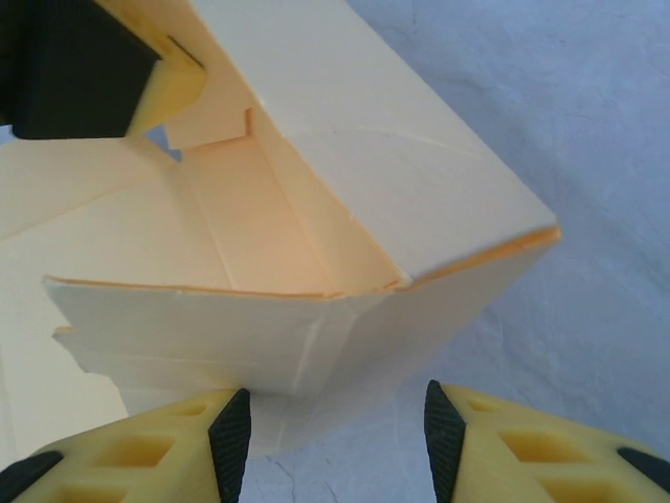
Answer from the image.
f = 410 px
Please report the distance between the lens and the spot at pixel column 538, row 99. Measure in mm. It's roughly 240 millimeters from the lens.
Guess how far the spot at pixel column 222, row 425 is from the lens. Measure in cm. The camera is 7.5 centimeters from the spot at pixel column 222, row 425.
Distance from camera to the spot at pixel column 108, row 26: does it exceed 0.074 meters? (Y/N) Y
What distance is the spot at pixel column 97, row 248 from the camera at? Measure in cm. Estimated at 21.4 centimeters.
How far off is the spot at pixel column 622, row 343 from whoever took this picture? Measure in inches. Maybe 7.7 inches.
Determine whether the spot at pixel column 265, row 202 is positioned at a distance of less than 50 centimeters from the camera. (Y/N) Y
